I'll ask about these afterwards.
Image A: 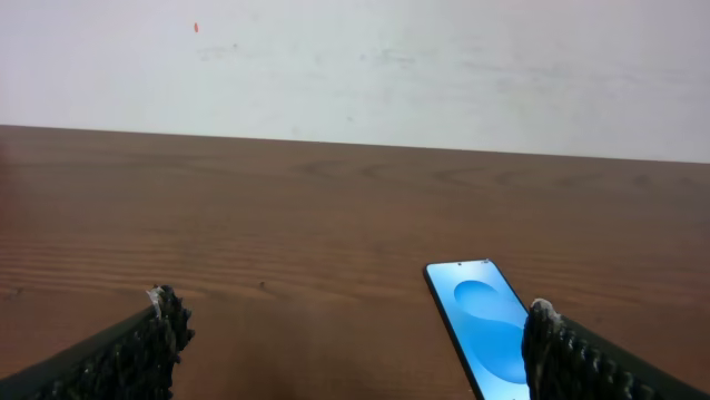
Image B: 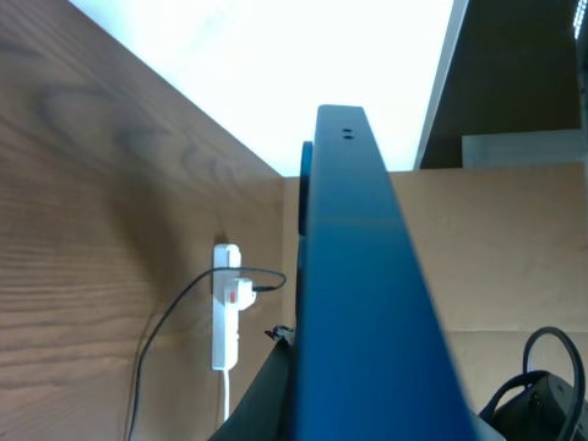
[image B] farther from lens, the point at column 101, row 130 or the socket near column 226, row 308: the socket near column 226, row 308
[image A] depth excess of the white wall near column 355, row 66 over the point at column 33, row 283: 24 centimetres
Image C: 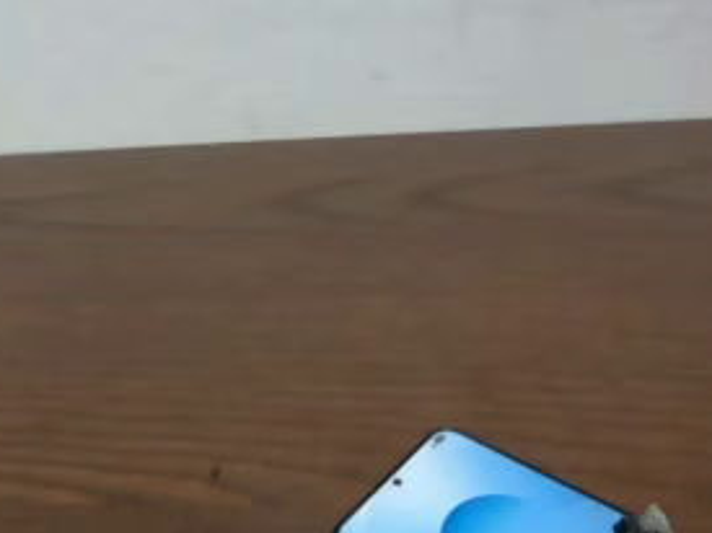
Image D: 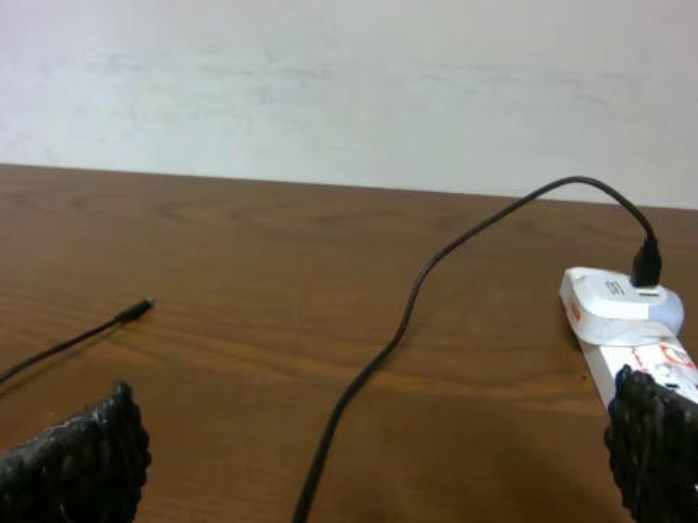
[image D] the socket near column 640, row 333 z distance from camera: 31 centimetres
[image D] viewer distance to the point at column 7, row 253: 49 centimetres
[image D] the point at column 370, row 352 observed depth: 35 centimetres
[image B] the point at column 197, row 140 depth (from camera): 63 centimetres
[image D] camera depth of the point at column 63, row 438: 8 centimetres
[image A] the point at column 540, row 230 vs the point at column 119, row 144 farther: the point at column 119, row 144
